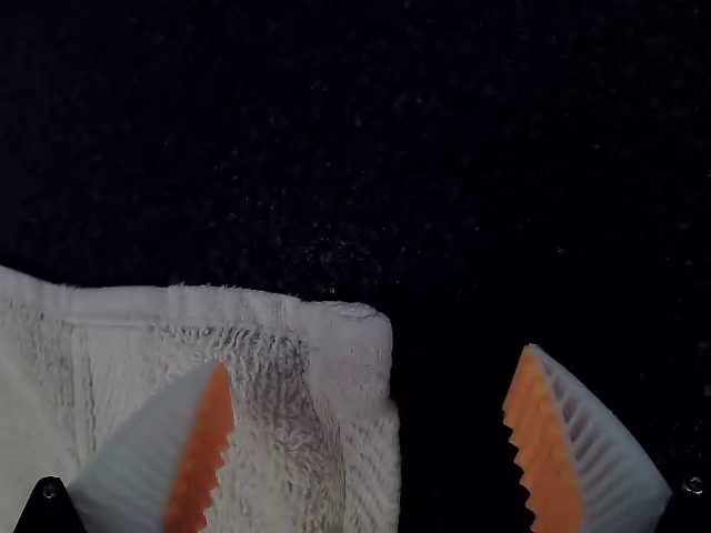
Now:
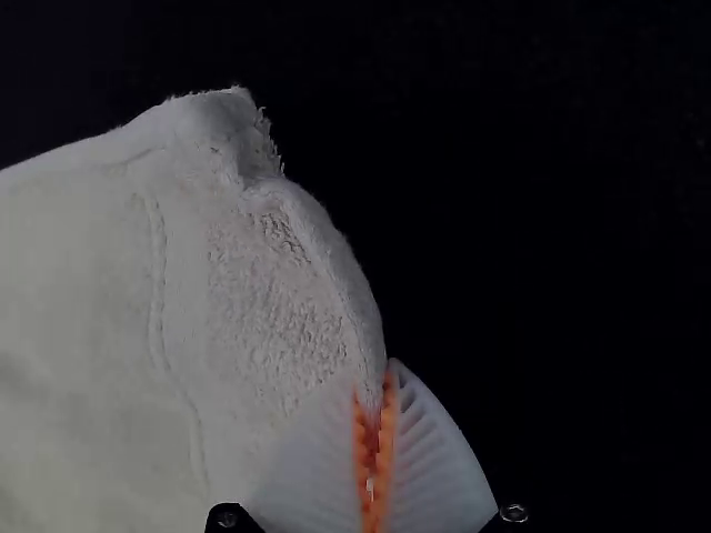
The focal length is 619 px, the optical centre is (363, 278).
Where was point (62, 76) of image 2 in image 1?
out of view
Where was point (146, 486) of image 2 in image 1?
out of view
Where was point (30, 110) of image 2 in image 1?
out of view
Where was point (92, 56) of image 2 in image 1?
out of view
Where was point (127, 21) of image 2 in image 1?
out of view
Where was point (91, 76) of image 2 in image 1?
out of view
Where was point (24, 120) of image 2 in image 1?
out of view
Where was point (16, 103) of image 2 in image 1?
out of view
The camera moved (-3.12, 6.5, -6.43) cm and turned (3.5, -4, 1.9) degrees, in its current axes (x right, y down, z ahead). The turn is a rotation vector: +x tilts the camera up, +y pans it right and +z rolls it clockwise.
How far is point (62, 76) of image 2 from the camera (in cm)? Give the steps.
Same point in image 1: out of view, so can't triangulate
Depth ~ 25.9 cm
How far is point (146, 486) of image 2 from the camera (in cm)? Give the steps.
Same point in image 1: out of view, so can't triangulate
Depth ~ 21.9 cm
